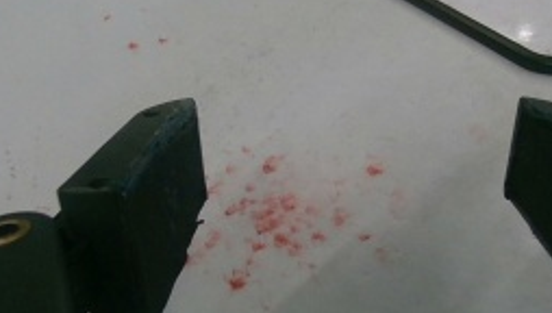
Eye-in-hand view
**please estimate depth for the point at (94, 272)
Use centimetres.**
8.0cm

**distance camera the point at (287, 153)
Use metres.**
0.150m

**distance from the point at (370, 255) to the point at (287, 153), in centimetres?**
4.2cm

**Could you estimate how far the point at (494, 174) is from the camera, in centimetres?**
13.0cm

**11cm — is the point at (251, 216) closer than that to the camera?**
No

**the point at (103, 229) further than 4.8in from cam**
No

